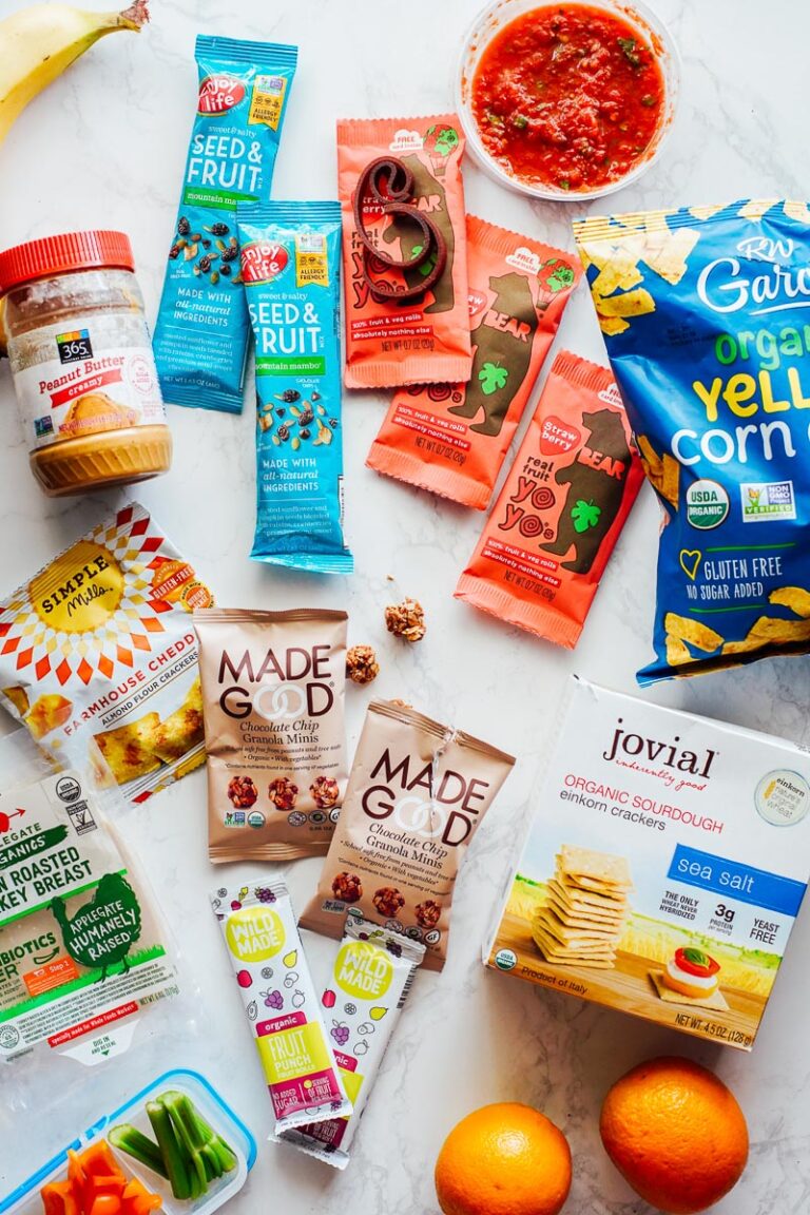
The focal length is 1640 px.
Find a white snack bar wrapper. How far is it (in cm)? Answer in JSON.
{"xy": [280, 1005], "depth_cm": 79.8}
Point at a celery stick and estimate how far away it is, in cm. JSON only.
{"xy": [171, 1152], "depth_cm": 77.8}
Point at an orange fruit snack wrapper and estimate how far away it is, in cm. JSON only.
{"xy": [559, 508], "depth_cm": 81.3}
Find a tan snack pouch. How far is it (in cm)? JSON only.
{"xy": [404, 828], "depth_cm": 79.3}
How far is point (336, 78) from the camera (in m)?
0.822
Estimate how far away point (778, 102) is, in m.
0.824
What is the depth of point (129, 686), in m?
0.807
